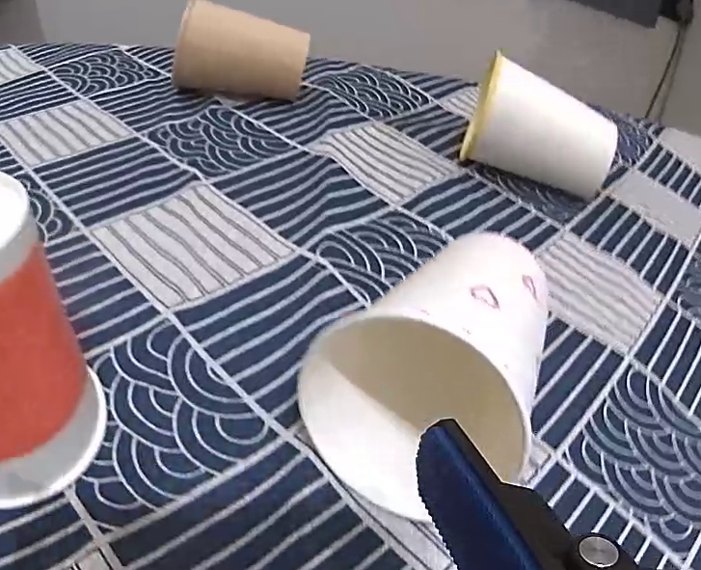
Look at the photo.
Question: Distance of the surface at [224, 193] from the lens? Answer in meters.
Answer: 0.311 meters.

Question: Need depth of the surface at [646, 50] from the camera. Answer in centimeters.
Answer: 95.5 centimeters.

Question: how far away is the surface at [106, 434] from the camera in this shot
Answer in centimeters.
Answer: 19.0 centimeters.

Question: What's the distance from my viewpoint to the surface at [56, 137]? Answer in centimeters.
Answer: 33.4 centimeters.

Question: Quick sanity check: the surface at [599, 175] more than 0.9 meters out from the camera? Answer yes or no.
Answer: No.

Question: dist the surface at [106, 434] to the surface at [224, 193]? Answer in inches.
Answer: 6.3 inches.

